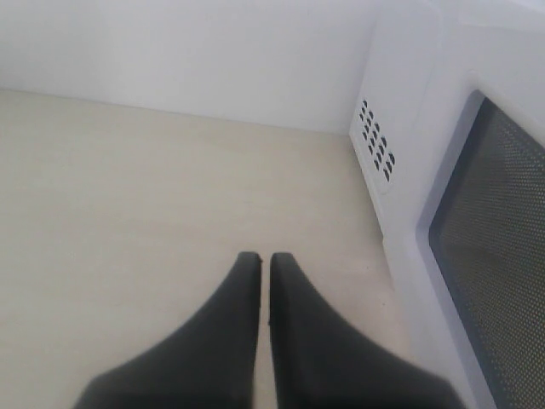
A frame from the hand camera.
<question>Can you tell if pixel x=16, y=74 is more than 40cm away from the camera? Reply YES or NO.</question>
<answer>YES.</answer>
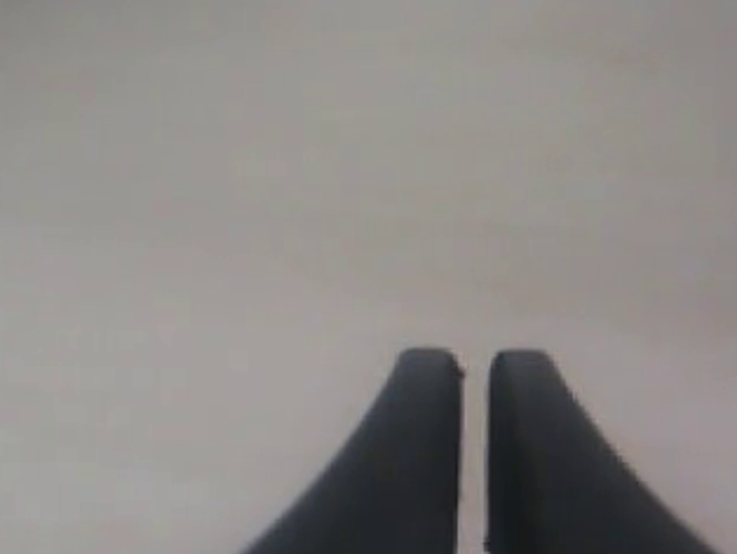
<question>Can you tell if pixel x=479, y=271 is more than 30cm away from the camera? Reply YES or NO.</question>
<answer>YES.</answer>
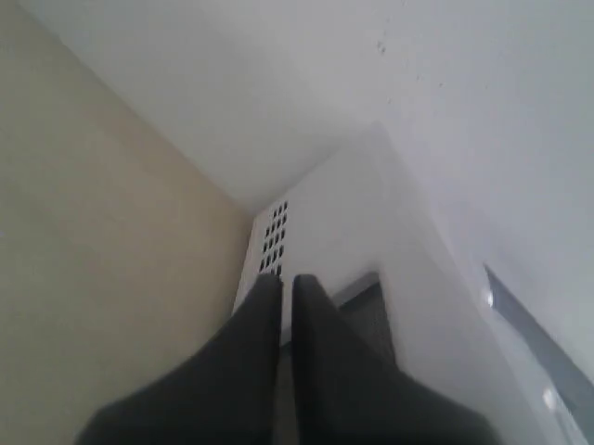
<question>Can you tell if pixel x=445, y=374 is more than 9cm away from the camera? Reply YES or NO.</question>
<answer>YES.</answer>
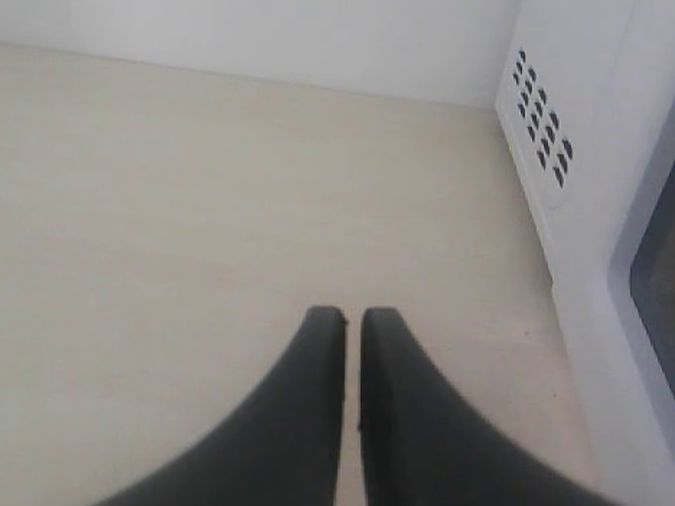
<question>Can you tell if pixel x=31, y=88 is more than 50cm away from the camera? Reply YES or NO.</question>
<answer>YES.</answer>
